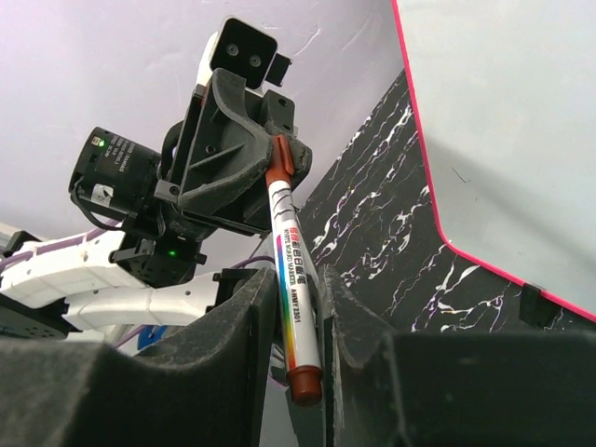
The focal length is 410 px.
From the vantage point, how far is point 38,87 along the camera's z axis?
61.6 centimetres

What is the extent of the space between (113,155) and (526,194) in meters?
0.300

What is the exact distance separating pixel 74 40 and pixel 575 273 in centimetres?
67.7

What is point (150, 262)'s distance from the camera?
37.1 cm

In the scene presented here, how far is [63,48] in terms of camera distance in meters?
0.598

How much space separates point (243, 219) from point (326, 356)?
0.521 feet

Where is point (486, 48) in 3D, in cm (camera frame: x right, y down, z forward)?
(11.9, -11.0, 24.8)

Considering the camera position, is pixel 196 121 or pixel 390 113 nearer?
pixel 196 121

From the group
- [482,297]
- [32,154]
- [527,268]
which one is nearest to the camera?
[527,268]

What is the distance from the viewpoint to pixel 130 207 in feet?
1.071

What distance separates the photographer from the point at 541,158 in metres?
0.245

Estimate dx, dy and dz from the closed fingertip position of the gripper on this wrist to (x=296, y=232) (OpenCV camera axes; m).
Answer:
(0.001, -0.016, 0.003)

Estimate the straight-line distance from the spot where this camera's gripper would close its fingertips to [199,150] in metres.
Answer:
0.133

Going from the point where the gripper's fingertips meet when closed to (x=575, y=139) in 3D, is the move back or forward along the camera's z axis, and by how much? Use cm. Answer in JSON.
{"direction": "forward", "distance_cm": 6.8}

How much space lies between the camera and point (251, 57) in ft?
0.991

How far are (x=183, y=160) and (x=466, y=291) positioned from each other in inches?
11.26

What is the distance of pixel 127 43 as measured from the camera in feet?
1.998

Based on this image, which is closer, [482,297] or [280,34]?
[482,297]

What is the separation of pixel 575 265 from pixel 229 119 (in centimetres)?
24.2

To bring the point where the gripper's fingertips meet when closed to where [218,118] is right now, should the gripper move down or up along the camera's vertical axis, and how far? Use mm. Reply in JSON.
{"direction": "up", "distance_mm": 85}

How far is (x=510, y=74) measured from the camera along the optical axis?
240 mm

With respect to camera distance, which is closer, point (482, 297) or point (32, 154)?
point (482, 297)

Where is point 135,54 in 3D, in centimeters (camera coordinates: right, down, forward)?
(-24.4, -25.5, 61.9)

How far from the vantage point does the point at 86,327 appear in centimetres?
53.1

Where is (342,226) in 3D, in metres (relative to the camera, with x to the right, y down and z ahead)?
(0.068, 0.005, 0.614)

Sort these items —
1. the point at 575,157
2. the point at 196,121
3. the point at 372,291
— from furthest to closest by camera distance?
1. the point at 372,291
2. the point at 196,121
3. the point at 575,157

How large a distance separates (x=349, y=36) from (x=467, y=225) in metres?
0.445
